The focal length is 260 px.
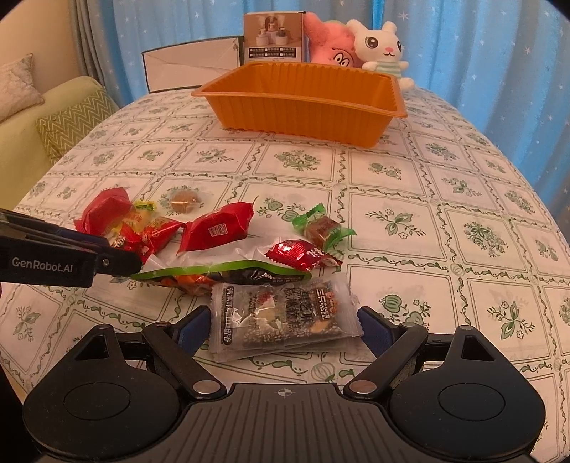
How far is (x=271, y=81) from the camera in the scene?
16.95 inches

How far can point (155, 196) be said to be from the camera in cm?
25.5

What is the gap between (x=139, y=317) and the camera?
163 mm

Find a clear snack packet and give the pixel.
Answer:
(281, 318)

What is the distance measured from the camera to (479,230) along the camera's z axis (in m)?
0.213

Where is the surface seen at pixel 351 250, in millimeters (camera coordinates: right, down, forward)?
(52, 3, 201)

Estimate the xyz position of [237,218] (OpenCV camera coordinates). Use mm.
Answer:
(-33, -19, 184)

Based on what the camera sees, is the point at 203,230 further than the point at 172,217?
No

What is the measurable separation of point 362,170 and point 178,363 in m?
0.269

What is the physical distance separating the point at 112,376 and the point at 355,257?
17.6 centimetres

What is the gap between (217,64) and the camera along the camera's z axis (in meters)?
0.510

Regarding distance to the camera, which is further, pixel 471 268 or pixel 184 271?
pixel 471 268

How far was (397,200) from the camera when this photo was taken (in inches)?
9.51

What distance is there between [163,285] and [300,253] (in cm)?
9.1

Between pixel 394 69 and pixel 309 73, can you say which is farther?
pixel 394 69

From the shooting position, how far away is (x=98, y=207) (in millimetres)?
202

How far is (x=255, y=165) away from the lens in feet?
0.942

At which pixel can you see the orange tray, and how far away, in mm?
[303,103], 277 mm

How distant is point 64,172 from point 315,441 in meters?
0.489
